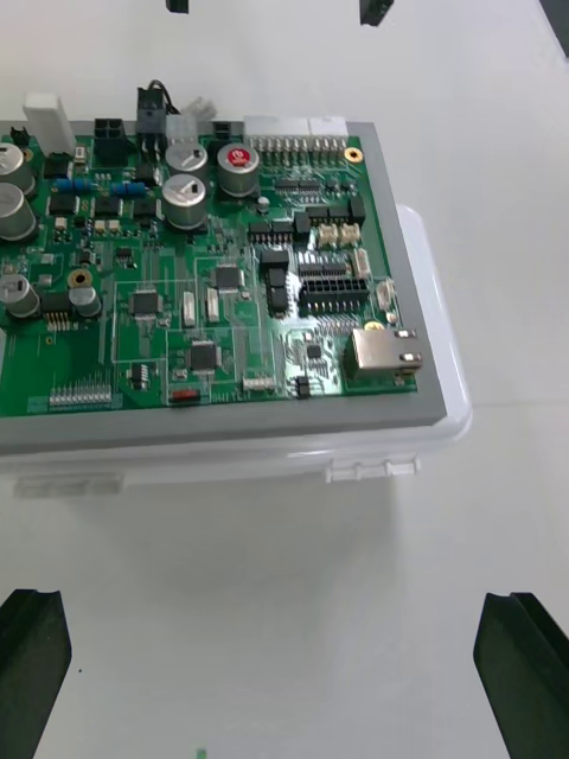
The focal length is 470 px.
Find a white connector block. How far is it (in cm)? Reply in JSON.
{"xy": [46, 116], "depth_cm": 19.3}
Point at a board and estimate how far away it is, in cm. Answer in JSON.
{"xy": [248, 349], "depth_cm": 18.3}
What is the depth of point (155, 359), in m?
0.178
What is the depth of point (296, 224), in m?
0.199
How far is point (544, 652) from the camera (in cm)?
8.0
